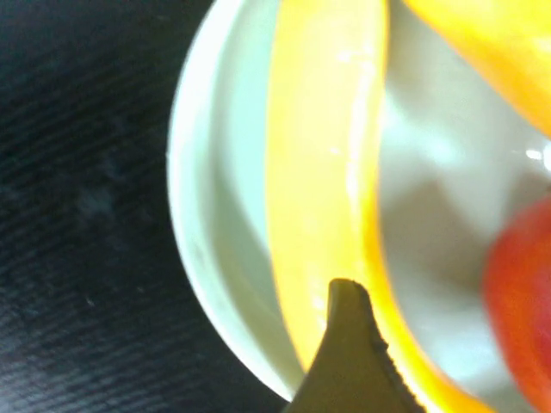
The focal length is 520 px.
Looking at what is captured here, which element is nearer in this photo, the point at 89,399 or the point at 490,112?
the point at 490,112

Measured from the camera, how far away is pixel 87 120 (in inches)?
7.57

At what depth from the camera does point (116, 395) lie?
20.8 centimetres

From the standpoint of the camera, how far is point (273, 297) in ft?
0.625

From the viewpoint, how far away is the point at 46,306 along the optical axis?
20.1 cm

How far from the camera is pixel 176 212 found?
17.5cm

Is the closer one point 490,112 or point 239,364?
point 490,112

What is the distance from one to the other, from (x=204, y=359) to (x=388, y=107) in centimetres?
11.9

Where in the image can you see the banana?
[323,156]

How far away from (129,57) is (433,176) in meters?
0.117

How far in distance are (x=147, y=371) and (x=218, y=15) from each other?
0.445ft

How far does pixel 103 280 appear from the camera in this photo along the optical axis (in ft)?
0.660

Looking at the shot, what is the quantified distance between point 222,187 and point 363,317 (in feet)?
0.346

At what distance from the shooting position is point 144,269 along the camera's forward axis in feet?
0.661

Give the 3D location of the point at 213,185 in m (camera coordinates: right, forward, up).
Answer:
(-0.021, 0.185, 0.012)

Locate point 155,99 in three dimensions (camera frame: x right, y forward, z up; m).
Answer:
(-0.043, 0.192, 0.044)

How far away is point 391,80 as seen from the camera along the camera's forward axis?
179 millimetres
